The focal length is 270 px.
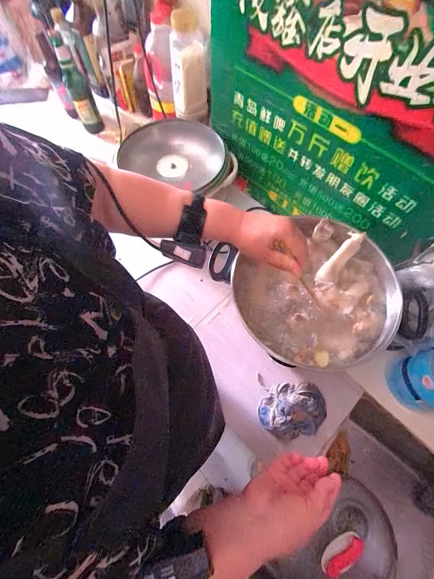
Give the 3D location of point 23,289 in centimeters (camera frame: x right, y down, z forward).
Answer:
(-14.8, 0.0, 20.6)

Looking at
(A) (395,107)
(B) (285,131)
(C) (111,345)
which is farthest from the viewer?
(B) (285,131)

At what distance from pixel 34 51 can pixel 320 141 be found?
1.345m

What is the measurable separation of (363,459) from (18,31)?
200.8 centimetres

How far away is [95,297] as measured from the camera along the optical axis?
0.253 metres

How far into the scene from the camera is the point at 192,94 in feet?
2.641

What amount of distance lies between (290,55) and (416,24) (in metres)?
0.208

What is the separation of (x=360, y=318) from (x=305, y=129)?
404mm

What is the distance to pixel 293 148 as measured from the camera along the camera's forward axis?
62.1 cm

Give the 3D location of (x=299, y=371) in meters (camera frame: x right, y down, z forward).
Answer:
(0.193, 0.191, 0.638)

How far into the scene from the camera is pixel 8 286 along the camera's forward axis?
7.77 inches

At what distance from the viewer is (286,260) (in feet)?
1.330

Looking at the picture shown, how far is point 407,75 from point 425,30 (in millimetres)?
52

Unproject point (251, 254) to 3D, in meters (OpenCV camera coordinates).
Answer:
(0.052, -0.053, 0.417)

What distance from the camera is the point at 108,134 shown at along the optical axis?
3.237ft

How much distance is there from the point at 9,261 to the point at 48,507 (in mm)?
167

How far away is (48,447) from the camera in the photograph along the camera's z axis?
17.7 cm

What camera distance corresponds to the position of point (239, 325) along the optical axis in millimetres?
687

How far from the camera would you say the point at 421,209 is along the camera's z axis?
519 mm

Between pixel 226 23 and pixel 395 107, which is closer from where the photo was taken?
pixel 395 107

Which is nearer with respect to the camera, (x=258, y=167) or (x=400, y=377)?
(x=400, y=377)

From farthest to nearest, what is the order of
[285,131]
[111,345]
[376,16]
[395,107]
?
[285,131]
[395,107]
[376,16]
[111,345]

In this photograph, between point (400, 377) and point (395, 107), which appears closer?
point (395, 107)
